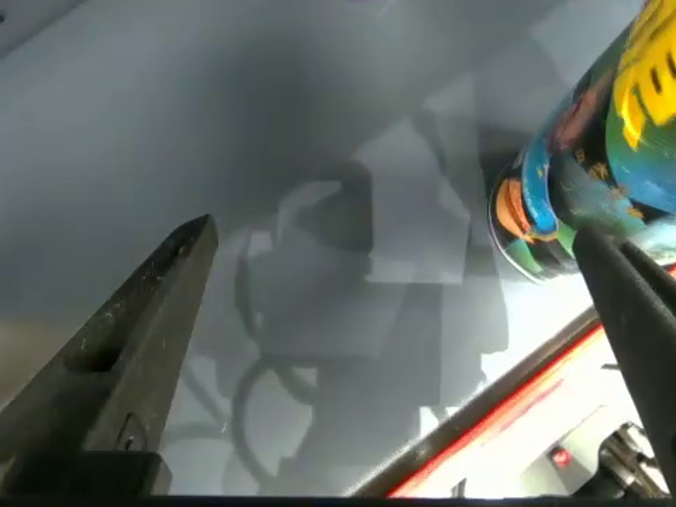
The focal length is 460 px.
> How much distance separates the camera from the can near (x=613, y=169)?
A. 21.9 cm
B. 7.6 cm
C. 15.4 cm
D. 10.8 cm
D
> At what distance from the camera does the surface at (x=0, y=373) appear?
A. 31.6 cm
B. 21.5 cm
B
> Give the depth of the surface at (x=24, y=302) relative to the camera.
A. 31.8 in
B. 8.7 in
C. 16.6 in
B
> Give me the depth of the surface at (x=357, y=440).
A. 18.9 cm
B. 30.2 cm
A
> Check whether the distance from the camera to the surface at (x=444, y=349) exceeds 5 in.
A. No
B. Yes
B
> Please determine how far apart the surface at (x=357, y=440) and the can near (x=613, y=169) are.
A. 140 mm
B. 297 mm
A
